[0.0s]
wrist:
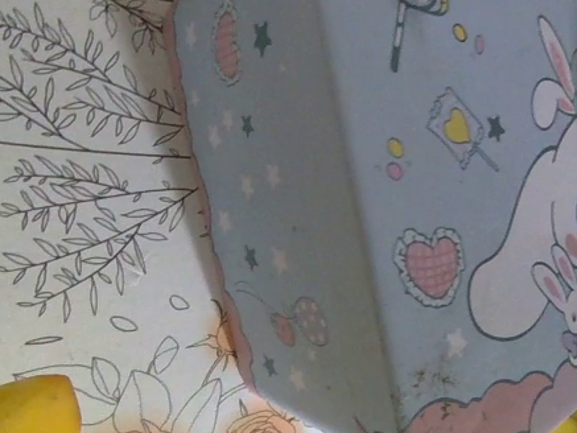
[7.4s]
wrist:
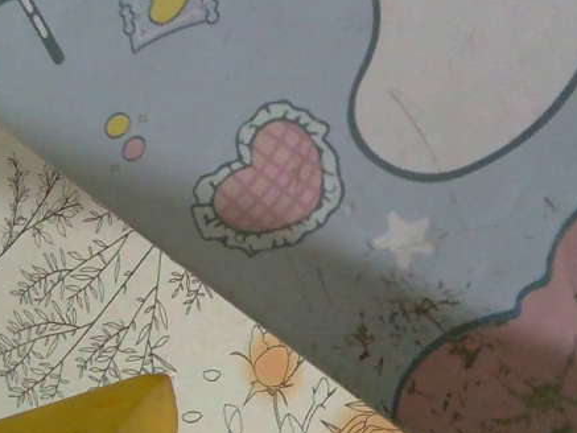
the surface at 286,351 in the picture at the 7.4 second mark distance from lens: 144 mm
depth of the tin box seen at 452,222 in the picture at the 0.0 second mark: 98 mm
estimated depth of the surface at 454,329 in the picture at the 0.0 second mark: 97 mm
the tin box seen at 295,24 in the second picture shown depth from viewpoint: 59 mm
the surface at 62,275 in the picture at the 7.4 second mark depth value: 181 mm
